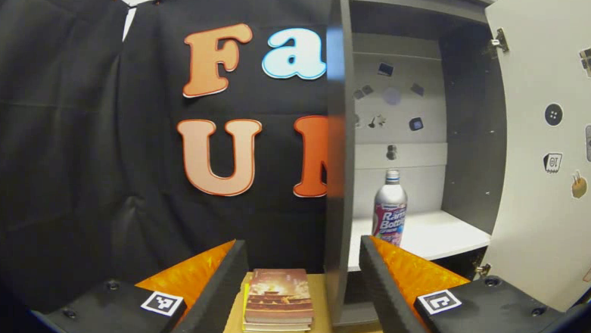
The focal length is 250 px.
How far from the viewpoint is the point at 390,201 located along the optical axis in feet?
1.36

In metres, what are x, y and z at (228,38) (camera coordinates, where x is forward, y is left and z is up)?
(0.797, 0.272, 0.556)

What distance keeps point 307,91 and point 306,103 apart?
0.05m

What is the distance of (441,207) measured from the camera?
2.219ft

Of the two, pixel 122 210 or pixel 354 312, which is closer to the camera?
pixel 354 312

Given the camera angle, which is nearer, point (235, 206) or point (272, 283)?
point (272, 283)

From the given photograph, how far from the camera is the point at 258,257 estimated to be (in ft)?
2.98

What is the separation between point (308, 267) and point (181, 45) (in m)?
1.14

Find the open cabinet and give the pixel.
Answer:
(340, 160)

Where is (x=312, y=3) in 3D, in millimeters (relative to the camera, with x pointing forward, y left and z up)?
(752, -66, 727)

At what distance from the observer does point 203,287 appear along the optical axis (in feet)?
0.32

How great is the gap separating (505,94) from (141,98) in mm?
1212

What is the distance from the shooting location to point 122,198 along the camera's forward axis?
2.667 feet

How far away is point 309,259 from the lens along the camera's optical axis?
0.88m

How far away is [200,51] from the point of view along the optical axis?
0.80 meters

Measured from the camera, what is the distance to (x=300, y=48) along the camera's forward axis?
776mm

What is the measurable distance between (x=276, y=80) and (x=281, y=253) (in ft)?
2.40

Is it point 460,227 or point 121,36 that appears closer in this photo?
point 460,227
